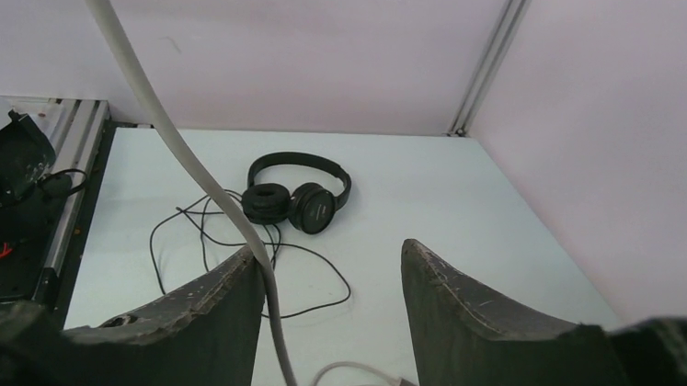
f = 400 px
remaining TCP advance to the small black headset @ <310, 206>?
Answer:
0.251 m.
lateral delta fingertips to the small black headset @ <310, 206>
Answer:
Left by 0.031 m.
